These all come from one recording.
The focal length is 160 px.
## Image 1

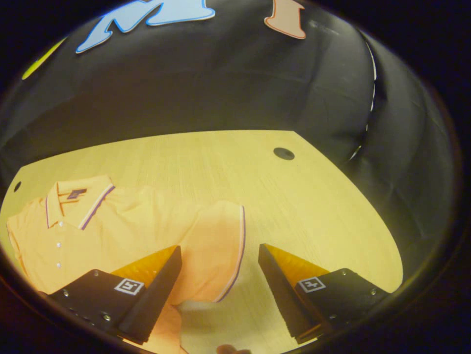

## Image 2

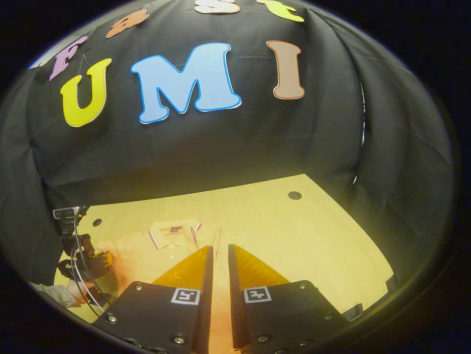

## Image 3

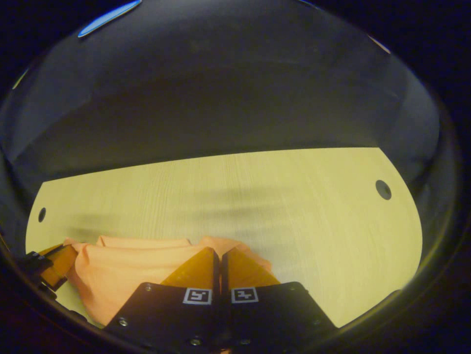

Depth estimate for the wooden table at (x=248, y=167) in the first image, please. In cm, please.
30.7
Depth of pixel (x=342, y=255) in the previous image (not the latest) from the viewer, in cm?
30.4
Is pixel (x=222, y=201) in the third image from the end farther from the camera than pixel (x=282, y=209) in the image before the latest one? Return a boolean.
False
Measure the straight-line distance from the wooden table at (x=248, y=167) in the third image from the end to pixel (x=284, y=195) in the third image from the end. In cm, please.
9.6
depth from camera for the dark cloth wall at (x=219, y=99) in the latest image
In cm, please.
19.9
